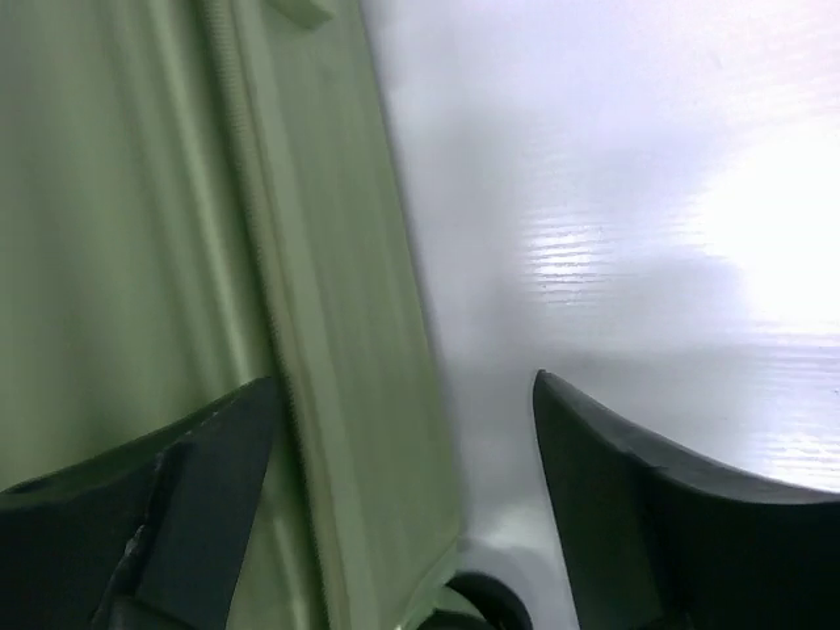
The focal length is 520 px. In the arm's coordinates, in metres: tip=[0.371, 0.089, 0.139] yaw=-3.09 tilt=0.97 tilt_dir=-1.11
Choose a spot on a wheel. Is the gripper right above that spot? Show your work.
Wheel: pixel (492, 603)
Going straight down, the gripper lands at: (531, 354)
Gap right in the image ≈ -0.019 m
Gap up in the image ≈ -0.123 m
Image right, in the arm's axes = (cos(yaw), sin(yaw)) = (cos(-3.09), sin(-3.09)) = (-0.999, -0.052)
Image up, in the arm's axes = (-sin(yaw), cos(yaw)) = (0.052, -0.999)
Move = gap right × image right + gap up × image up = -0.019 × (-0.999, -0.052) + (-0.123) × (0.052, -0.999) = (0.013, 0.124) m
New position = tip + move = (0.371, 0.089) + (0.013, 0.124) = (0.384, 0.213) m
Length of the move = √(0.013² + 0.124²) = 0.125 m
Lined up (within 0.02 m)? 0.125 ≥ 0.02, so no
